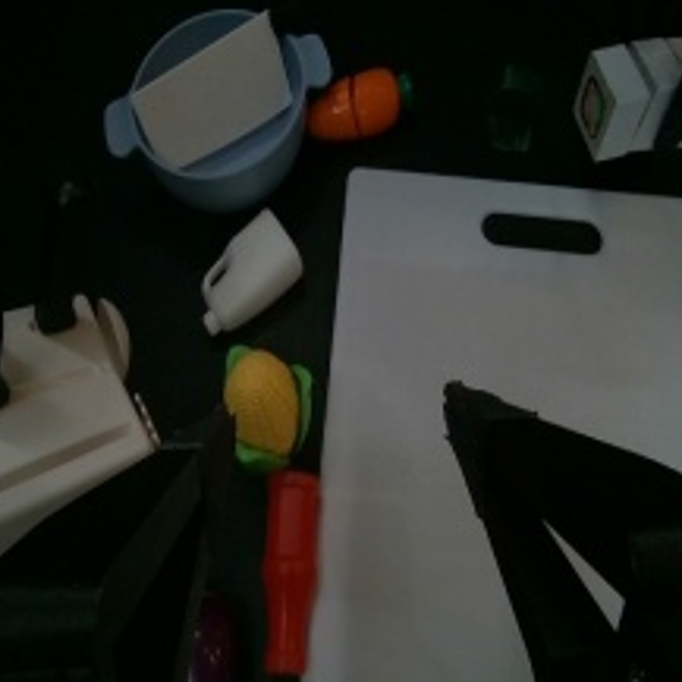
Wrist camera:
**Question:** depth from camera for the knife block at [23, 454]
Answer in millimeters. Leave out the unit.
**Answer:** 166

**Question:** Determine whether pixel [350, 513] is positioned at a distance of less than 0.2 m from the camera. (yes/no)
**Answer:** No

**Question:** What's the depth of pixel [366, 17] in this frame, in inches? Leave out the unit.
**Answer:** 17.4

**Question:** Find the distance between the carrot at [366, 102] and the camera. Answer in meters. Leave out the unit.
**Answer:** 0.362

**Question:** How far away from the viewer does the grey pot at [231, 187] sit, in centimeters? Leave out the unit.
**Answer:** 32.2

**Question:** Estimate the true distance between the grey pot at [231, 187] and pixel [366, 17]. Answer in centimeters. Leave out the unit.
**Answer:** 20.9

